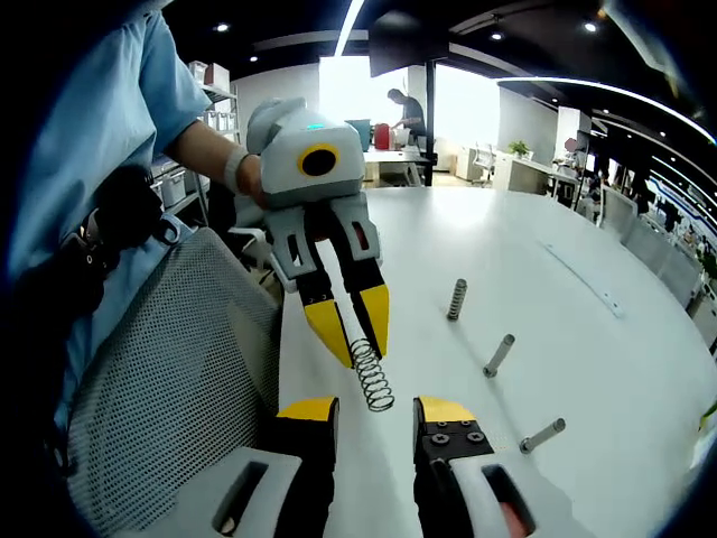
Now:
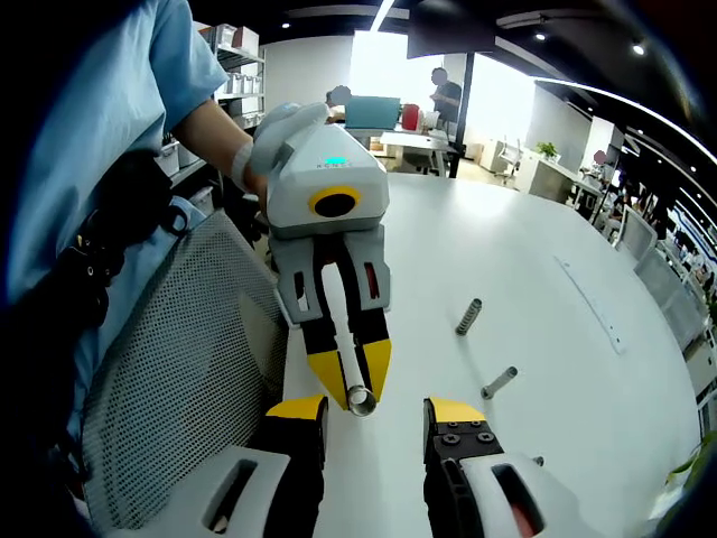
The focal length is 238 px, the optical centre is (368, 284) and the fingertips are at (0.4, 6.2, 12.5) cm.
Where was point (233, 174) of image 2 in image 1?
[226, 178]
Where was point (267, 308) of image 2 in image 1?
[258, 321]
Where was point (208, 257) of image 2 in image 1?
[198, 267]
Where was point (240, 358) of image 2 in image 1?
[233, 368]
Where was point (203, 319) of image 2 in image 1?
[195, 327]
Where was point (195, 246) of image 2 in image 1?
[185, 257]
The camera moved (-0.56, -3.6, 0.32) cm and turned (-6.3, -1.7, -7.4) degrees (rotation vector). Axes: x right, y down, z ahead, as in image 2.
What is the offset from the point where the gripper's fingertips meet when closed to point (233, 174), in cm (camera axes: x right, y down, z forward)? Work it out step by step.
In image 1: (226, 178)
Lens distortion: too large to triangulate
Depth by eye ≈ 19.4 cm
Right of the camera ≈ -13.6 cm
Down from the camera ≈ -11.2 cm
From the fingertips = (right, down, depth) − fingertips = (-13.6, -11.2, 19.4) − (0.4, 6.2, 12.5) = (-14.0, -17.4, 6.9) cm
Between the fingers? no
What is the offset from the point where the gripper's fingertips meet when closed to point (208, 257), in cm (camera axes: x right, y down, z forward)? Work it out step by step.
In image 1: (198, 267)
Lens distortion: too large to triangulate
Depth by eye ≈ 21.4 cm
Right of the camera ≈ -17.2 cm
Down from the camera ≈ -3.0 cm
From the fingertips = (right, down, depth) − fingertips = (-17.2, -3.0, 21.4) − (0.4, 6.2, 12.5) = (-17.6, -9.2, 8.9) cm
Between the fingers? no
